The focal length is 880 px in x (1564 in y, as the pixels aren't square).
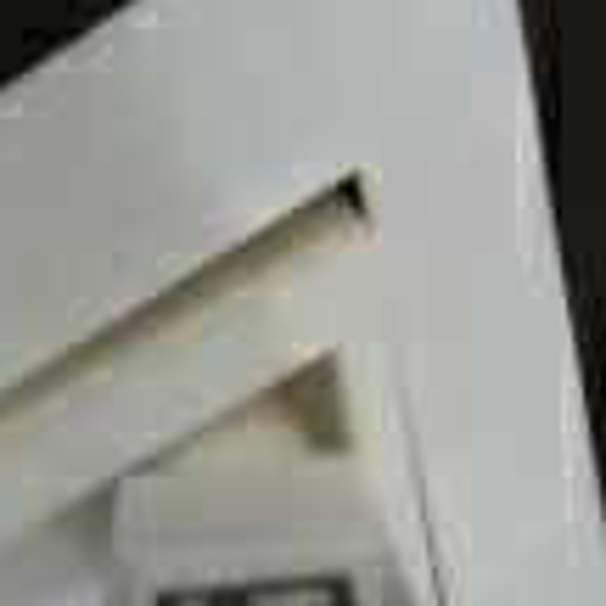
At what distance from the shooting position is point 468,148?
0.108 meters

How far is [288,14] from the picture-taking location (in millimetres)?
105

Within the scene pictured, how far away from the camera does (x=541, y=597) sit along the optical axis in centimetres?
11.5

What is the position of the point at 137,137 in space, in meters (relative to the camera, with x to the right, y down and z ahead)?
(-0.020, -0.011, 0.106)

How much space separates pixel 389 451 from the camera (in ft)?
0.367

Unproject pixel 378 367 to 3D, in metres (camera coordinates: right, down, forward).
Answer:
(0.009, 0.004, 0.110)

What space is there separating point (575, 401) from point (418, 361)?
19mm

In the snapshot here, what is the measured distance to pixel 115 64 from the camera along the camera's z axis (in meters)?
0.105

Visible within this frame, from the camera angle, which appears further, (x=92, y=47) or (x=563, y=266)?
(x=563, y=266)

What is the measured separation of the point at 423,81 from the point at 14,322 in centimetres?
5.3

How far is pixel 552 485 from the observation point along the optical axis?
113mm

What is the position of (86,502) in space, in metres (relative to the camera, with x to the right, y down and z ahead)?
(-0.034, 0.017, 0.135)

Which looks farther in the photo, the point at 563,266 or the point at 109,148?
the point at 563,266

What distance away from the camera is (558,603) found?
0.115m

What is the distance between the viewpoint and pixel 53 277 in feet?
0.353

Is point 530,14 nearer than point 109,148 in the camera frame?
No

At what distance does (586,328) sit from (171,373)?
6.7cm

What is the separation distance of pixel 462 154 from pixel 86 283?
46 mm

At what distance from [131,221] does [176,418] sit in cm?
1.5

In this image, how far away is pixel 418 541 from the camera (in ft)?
0.375
